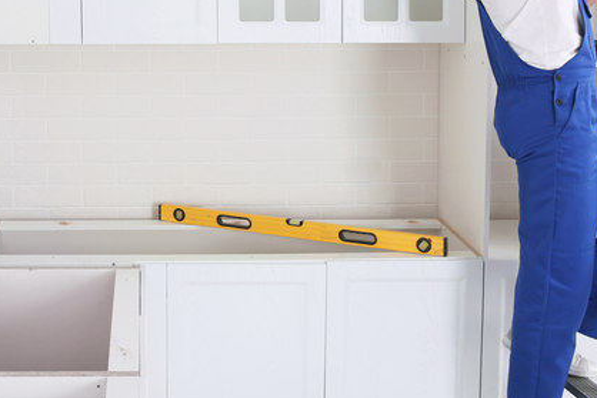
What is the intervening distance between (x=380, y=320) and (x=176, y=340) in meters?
0.61

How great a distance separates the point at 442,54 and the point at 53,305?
1.55m

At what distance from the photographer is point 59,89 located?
375 centimetres

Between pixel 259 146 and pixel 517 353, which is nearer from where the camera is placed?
pixel 517 353

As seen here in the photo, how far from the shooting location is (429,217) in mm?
3976

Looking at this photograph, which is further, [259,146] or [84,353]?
[259,146]

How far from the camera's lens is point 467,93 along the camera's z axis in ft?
11.6

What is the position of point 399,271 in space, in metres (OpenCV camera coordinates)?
(0.29, 0.21, 3.43)

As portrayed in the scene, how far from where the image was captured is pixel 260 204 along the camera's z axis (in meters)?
3.90

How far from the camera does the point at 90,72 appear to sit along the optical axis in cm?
375

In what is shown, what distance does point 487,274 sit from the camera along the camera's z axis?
11.4ft

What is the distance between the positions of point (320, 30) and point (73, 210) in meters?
1.07

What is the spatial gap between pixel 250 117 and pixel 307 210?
38 centimetres

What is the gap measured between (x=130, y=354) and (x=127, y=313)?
342mm

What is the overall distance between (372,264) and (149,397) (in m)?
0.78

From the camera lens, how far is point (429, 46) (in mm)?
3862

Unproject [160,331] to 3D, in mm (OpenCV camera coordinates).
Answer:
(-404, 388, 3362)

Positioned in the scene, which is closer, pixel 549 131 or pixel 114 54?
pixel 549 131

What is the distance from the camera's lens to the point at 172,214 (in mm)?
3791

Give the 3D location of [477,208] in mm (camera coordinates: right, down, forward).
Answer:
(532, 27, 3506)

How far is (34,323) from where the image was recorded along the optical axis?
3.20 metres
